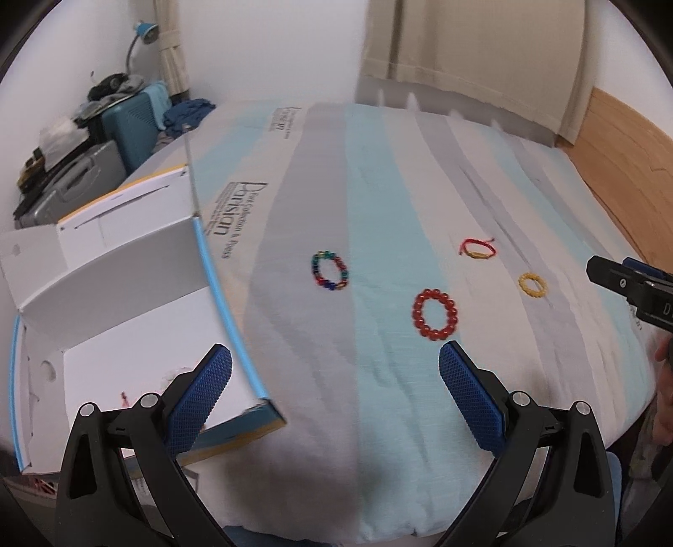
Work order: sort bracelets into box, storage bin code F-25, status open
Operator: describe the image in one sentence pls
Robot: A robot or hand-held gripper's view of a bed with a striped cover, with several bracelets spread out on it and an open box on the left.
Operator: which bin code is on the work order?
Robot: Bin code F-25
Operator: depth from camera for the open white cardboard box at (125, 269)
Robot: ~24.9 centimetres
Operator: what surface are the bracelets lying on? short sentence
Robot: They're lying on a bed with a striped cover.
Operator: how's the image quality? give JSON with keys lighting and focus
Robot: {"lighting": "indoor, fairly even, slightly dim", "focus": "a bit soft but objects are recognizable"}
